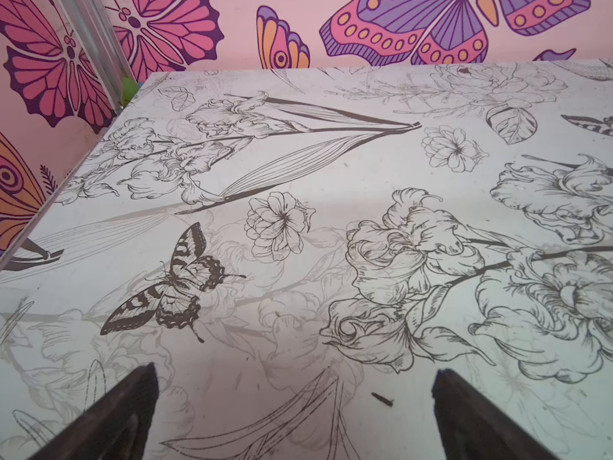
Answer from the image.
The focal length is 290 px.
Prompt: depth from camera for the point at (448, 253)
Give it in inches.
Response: The point at (448, 253) is at a depth of 8.0 inches.

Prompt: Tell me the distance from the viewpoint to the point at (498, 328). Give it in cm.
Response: The point at (498, 328) sits 17.2 centimetres from the camera.

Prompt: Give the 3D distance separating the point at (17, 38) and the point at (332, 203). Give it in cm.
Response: The Euclidean distance from the point at (17, 38) to the point at (332, 203) measures 35.8 centimetres.

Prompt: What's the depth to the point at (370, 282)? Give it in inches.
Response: In camera coordinates, the point at (370, 282) has a depth of 7.5 inches.

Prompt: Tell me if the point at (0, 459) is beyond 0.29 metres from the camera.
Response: No.

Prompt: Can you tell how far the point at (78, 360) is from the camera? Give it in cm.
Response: The distance from the camera to the point at (78, 360) is 16.4 centimetres.

